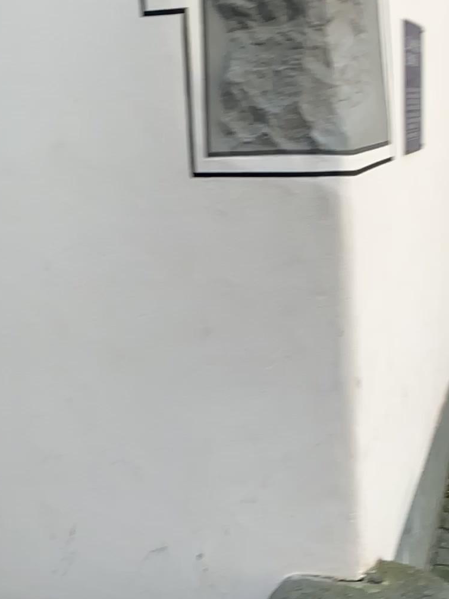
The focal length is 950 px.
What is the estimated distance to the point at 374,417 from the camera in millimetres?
1769

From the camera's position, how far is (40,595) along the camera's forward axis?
203cm

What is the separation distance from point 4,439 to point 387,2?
1186 millimetres

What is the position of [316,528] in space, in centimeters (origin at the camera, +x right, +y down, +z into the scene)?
(17, 41, 171)

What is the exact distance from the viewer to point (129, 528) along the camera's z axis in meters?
1.89

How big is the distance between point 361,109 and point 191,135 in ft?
1.05

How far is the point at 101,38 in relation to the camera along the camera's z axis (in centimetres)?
171

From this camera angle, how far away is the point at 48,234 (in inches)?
72.7

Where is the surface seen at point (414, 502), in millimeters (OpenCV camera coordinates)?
(536, 571, 2663)

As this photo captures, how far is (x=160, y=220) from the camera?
5.69ft

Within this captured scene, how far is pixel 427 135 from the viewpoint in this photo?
90.4 inches

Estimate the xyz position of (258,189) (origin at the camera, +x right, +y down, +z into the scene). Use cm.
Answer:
(6, -19, 164)

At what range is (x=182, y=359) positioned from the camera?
1.77 meters

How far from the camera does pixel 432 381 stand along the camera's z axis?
2379 millimetres

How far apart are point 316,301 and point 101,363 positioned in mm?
463
